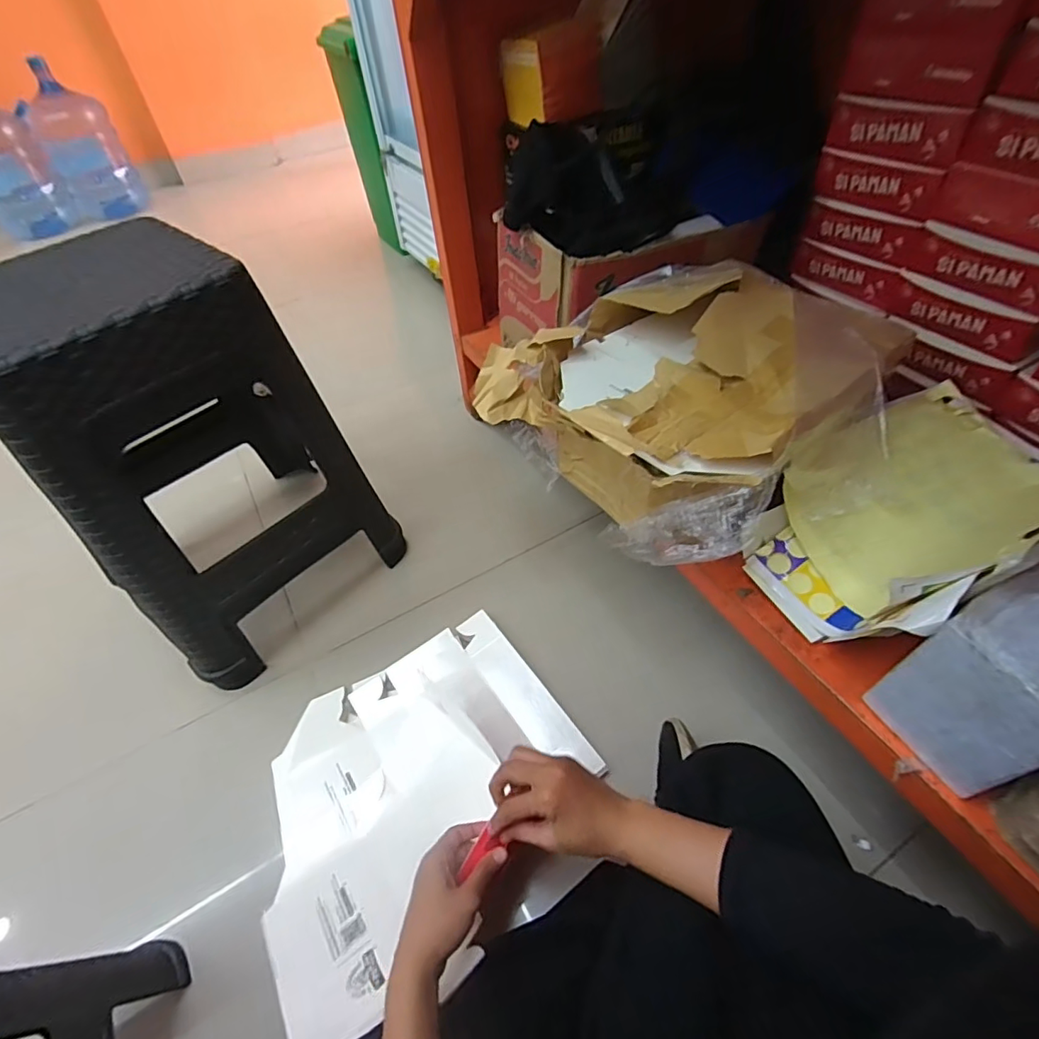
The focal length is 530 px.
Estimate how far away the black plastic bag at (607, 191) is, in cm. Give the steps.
Edge pixels: (502, 212), (691, 212)
True size ≈ 26.3 cm
Size in pixels = 691 − 502 = 189 px
Depth = focal length × true size / size in pixels = 530 × 26.3 / 189 = 73.8 cm
